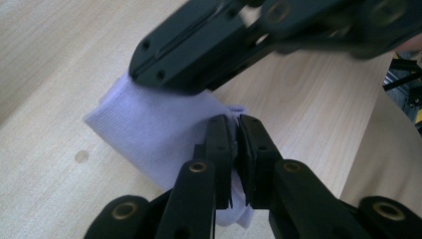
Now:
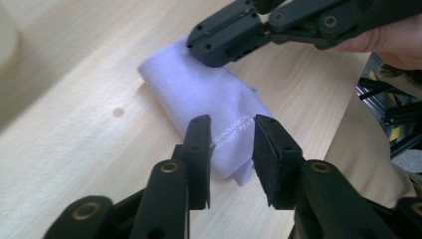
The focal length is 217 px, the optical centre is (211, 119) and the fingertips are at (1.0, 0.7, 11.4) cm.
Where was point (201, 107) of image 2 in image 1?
[176, 147]
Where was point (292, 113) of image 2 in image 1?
[302, 129]
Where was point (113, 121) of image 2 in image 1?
[76, 169]
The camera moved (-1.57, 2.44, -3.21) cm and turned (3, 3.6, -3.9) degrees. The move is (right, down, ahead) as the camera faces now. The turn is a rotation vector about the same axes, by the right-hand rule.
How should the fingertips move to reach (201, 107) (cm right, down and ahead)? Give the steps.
In image 1: (176, 147)
Lens distortion: small
Corrected for the turn = (176, 147) rotated by (-3, -3.6, 3.9) degrees = (159, 156)
Disparity in y = 156 − 107 = 49 px
Pixels from centre = 156 − 119 = 37 px
Depth = (focal length × move down − pixels from centre × move ahead) / disparity = (217 × 2.44 − 37 × (-3.21)) / 49 = (529.48 − (-118.77)) / 49 = 648.25 / 49 = 13.2 cm
Right of the camera = (x − centre x) × depth / focal length = (201 − 211) × 13.2 / 217 = -0.6 cm
Down from the camera = (y − centre y) × depth / focal length = (107 − 119) × 13.2 / 217 = -0.7 cm
From the fingertips = (right, down, depth) − fingertips = (-0.6, -0.7, 13.2) − (1.0, 0.7, 11.4) = (-1.6, -1.4, 1.8) cm
Would closing now pinch that exact spot? no
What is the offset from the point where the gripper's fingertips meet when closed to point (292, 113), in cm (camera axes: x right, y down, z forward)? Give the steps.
In image 1: (302, 129)
Lens distortion: small
Corrected for the turn = (302, 129) rotated by (-3, -3.6, 3.9) degrees = (285, 146)
Disparity in y = 146 − 113 = 33 px
Pixels from centre = 146 − 119 = 27 px
Depth = (focal length × move down − pixels from centre × move ahead) / disparity = (217 × 2.44 − 27 × (-3.21)) / 33 = (529.48 − (-86.67)) / 33 = 616.15 / 33 = 18.7 cm
Right of the camera = (x − centre x) × depth / focal length = (292 − 211) × 18.7 / 217 = 7.0 cm
Down from the camera = (y − centre y) × depth / focal length = (113 − 119) × 18.7 / 217 = -0.5 cm
From the fingertips = (right, down, depth) − fingertips = (7.0, -0.5, 18.7) − (1.0, 0.7, 11.4) = (6.0, -1.2, 7.3) cm
Would closing now pinch that exact spot? no
